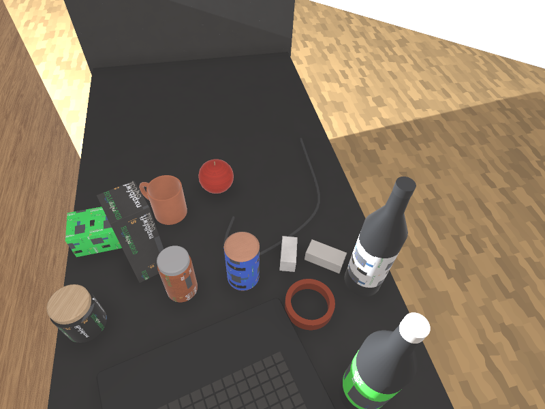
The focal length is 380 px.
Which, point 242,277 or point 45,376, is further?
point 45,376

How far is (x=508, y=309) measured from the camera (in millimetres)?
1443

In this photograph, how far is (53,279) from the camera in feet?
3.738

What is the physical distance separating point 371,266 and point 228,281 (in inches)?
11.32

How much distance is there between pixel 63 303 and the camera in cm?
64.6

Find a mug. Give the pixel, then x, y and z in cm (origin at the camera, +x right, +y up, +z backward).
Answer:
(164, 191), at (-25.2, 3.1, -89.1)

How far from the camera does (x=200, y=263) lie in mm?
816

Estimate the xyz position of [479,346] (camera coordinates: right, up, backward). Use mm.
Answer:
(732, -503, -1349)

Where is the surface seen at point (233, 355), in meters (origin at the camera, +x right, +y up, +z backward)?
(-0.070, -0.271, -0.686)

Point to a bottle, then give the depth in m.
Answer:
(379,241), 0.635 m

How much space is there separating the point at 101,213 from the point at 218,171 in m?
0.267

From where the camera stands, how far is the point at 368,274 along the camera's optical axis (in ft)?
2.339

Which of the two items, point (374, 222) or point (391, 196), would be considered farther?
point (374, 222)

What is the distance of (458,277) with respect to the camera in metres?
1.521

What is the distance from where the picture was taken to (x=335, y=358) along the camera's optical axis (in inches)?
27.54

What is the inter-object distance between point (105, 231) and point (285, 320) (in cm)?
40.7

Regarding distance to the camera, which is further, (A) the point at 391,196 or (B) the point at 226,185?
(B) the point at 226,185

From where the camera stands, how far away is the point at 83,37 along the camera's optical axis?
1.188 m

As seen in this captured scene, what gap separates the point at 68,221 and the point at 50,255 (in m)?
0.442
